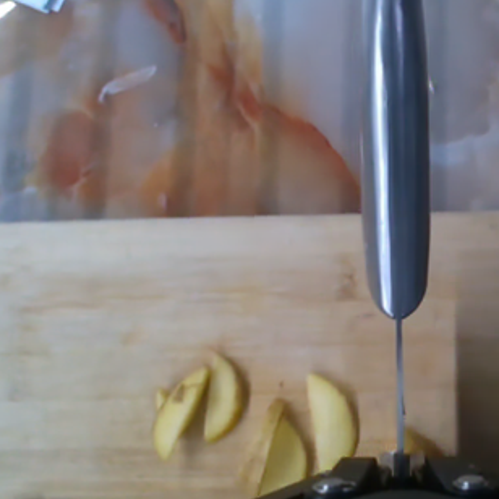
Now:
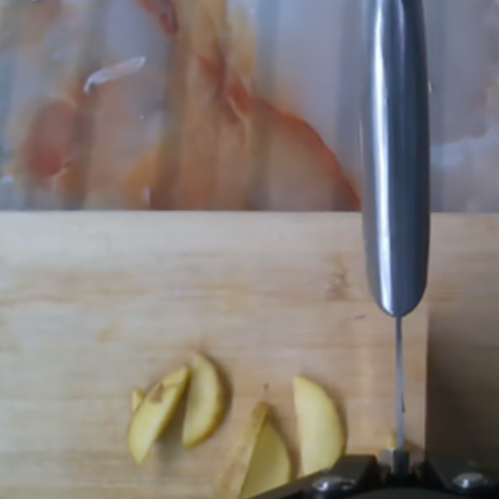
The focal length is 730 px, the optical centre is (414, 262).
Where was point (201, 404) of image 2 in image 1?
[220, 402]
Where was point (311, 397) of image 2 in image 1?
[324, 393]
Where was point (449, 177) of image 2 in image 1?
[453, 175]
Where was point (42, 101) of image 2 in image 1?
[60, 112]
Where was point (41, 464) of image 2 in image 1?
[74, 460]
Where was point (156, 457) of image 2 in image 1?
[181, 452]
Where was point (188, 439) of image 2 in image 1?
[209, 436]
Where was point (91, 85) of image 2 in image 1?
[105, 95]
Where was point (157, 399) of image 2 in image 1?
[179, 398]
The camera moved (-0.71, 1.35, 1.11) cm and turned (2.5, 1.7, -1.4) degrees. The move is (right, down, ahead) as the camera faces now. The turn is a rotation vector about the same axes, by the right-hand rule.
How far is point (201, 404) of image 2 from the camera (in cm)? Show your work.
Match in image 1: (220, 402)
Lens distortion: small
Corrected for the turn = (220, 402) rotated by (-2.5, -1.7, 1.4) degrees = (191, 432)
Parallax in y = 432 - 404 = 28 px
Pixels from centre = 432 - 262 = 170 px
Depth = (focal length · move down - pixels from centre · move ahead) / parallax = (730 · 1.35 - 170 · 1.11) / 28 = (985.5 - 188.7) / 28 = 796.8 / 28 = 28.5 cm
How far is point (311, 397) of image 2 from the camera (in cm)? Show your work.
Match in image 1: (324, 393)
Lens distortion: small
Corrected for the turn = (324, 393) rotated by (-2.5, -1.7, 1.4) degrees = (297, 424)
Parallax in y = 424 - 397 = 27 px
Pixels from centre = 424 - 262 = 162 px
Depth = (focal length · move down - pixels from centre · move ahead) / parallax = (730 · 1.35 - 162 · 1.11) / 27 = (985.5 - 179.82) / 27 = 805.68 / 27 = 29.8 cm
